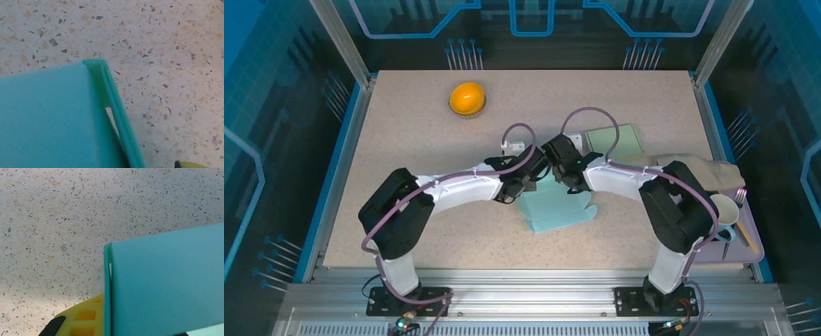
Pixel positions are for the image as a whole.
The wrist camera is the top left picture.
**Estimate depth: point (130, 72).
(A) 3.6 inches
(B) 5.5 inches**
(B)

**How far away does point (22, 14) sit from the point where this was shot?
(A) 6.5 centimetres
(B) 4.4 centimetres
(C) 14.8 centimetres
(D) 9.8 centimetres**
(C)

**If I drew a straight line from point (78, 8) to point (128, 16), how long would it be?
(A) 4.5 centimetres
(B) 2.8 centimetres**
(B)

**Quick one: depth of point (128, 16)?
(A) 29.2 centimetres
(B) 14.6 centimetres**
(B)

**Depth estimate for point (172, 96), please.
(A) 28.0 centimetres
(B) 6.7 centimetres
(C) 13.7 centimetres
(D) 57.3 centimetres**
(C)

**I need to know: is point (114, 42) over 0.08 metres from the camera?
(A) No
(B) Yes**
(B)

